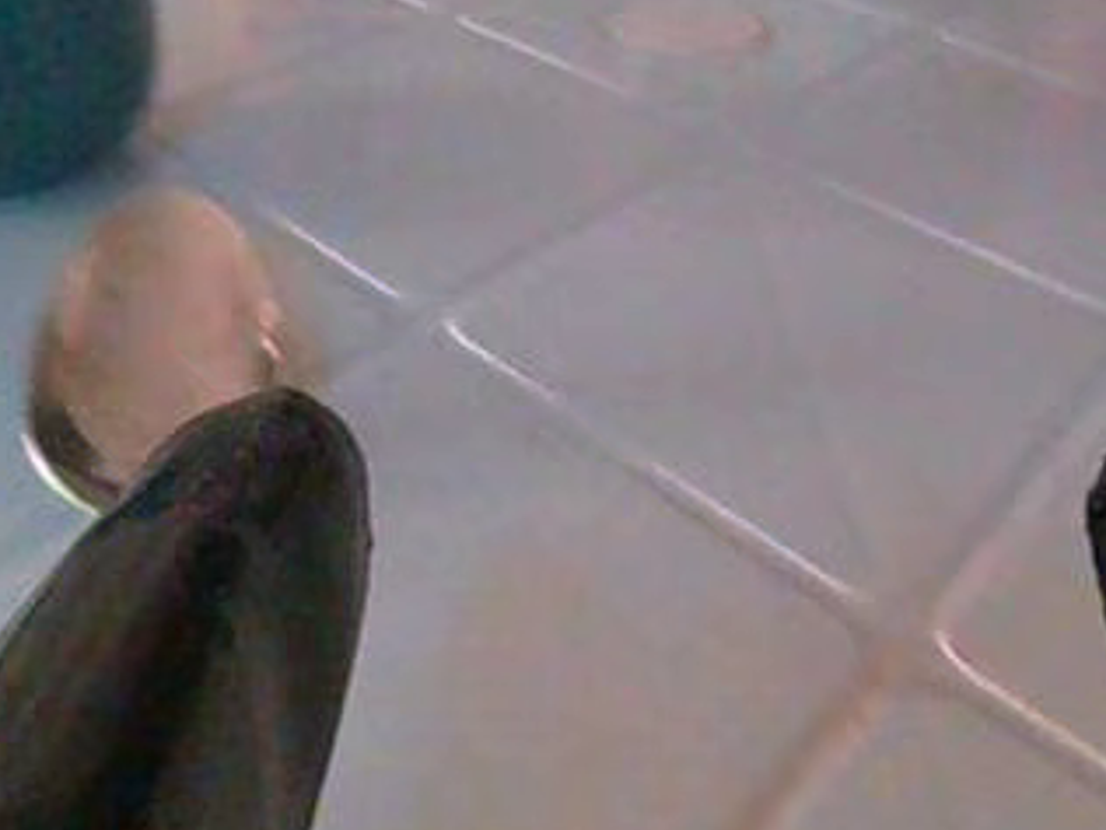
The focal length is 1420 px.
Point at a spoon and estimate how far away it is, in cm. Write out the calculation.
Pixel: (159, 327)
Edge pixels: (28, 418), (253, 252)
Apparent size = √((253 − 28)² + (418 − 252)²) = 280 px
Real size ≈ 4.5 cm
Depth = focal length × real size ÷ apparent size = 1420 × 4.5 ÷ 280 = 22.8 cm
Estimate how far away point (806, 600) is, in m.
0.19
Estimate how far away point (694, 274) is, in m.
0.27
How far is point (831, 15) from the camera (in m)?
0.40
